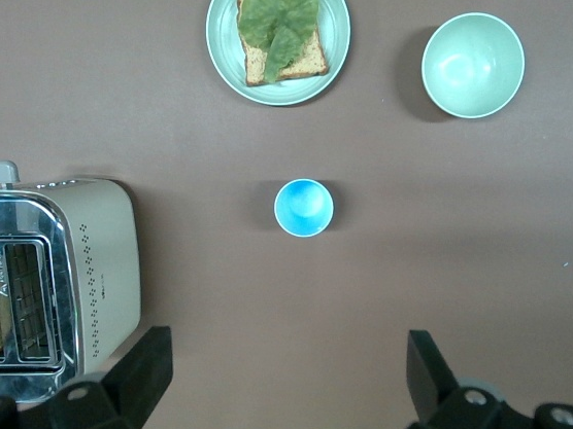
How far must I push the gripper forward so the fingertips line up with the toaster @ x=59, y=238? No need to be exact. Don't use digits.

twenty-seven centimetres

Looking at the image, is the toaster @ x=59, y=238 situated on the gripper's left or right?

left

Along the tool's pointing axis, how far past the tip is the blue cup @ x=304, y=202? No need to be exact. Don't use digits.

forty-four centimetres

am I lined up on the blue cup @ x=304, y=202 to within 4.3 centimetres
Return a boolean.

true

